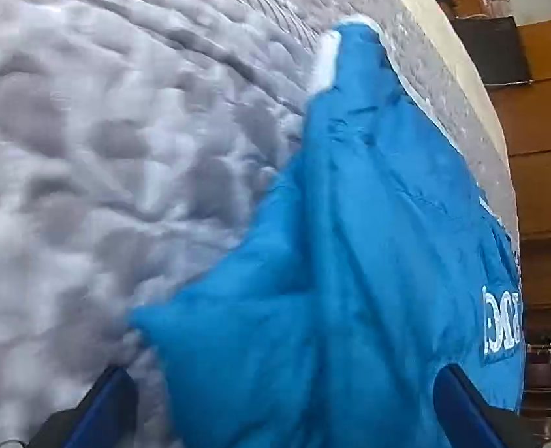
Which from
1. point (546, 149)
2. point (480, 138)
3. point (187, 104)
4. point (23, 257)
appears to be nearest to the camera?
point (23, 257)

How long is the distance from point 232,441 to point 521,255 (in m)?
1.993

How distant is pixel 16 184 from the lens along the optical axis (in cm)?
8.6

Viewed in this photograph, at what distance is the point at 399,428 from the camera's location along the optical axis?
0.136 m

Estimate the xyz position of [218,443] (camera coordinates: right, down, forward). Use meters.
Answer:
(-0.018, 0.069, 0.112)

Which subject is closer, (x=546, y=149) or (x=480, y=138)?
(x=480, y=138)

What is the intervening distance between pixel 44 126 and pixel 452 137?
40.6cm

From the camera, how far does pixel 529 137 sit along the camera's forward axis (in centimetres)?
154.9

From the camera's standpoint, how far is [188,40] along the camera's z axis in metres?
0.139

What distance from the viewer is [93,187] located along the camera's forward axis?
0.343 ft

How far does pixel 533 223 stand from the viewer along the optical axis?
1.487m

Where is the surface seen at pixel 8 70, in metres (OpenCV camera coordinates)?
(-0.072, -0.044, 0.085)

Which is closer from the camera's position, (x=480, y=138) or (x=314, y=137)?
(x=314, y=137)

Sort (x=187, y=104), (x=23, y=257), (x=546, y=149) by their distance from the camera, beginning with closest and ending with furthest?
(x=23, y=257)
(x=187, y=104)
(x=546, y=149)

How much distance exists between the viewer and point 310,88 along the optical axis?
0.197m

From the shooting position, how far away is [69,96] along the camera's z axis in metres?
0.100

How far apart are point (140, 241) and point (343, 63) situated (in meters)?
0.148

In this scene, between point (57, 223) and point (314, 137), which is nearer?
point (57, 223)

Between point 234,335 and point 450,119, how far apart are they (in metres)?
0.390

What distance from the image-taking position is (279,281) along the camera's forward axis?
13.9 centimetres

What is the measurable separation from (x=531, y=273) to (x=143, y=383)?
2034 millimetres

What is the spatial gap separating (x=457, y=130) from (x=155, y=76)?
0.405 metres

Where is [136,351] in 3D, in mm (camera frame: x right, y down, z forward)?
(-41, 37, 109)
